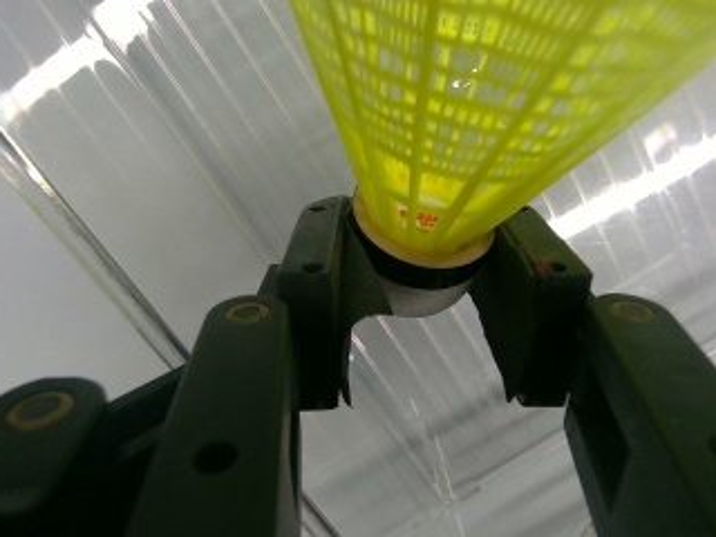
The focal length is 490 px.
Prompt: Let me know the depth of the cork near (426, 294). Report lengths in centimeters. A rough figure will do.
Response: 10 centimeters

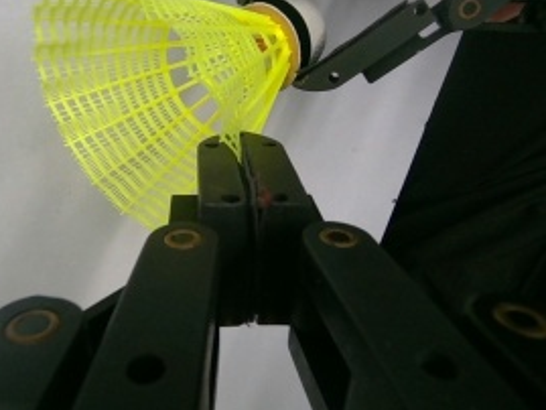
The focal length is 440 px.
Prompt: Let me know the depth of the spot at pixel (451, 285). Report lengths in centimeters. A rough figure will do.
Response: 29 centimeters

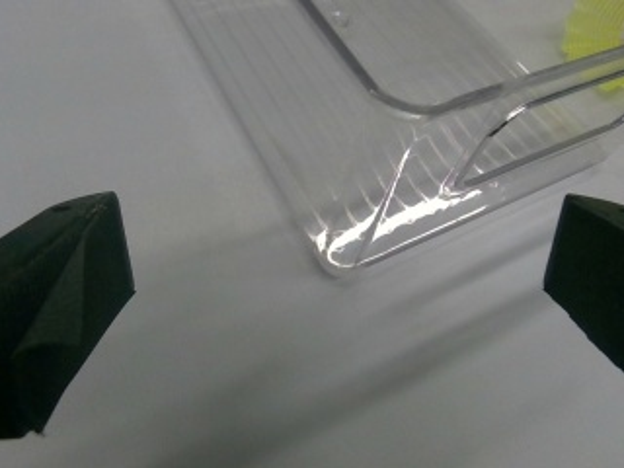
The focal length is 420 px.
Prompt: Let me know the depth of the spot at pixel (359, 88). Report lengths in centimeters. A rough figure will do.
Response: 20 centimeters

